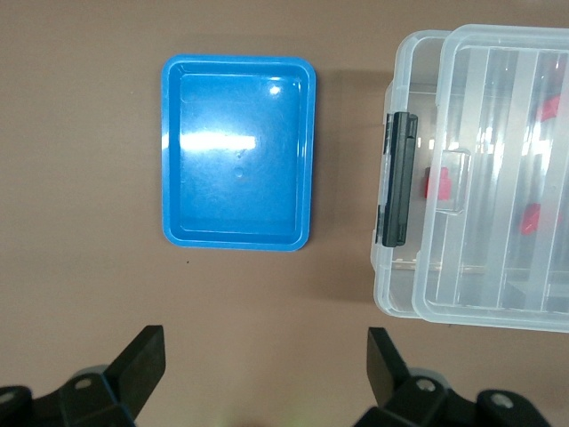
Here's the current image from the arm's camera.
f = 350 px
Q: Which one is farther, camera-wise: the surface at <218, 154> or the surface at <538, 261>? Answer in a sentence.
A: The farther one is the surface at <218, 154>.
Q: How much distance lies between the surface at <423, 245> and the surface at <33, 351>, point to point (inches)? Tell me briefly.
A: ~30.2 in
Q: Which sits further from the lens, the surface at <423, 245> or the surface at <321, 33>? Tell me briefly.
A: The surface at <321, 33>, by depth.
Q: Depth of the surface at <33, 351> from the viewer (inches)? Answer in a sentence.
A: That's 27.1 in.
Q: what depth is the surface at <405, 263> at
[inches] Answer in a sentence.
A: That's 25.4 in.
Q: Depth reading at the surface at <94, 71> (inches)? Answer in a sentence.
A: It's roughly 24.1 in from the lens.
